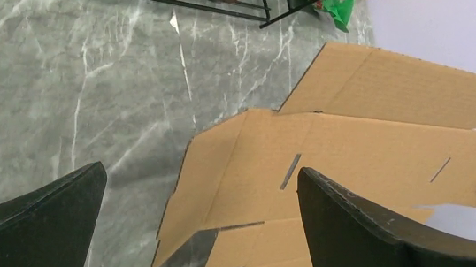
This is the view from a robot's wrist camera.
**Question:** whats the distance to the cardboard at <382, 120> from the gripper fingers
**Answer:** ~15.0cm

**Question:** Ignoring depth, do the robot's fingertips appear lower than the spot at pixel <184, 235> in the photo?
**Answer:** no

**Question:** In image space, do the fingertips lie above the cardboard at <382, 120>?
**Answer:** no

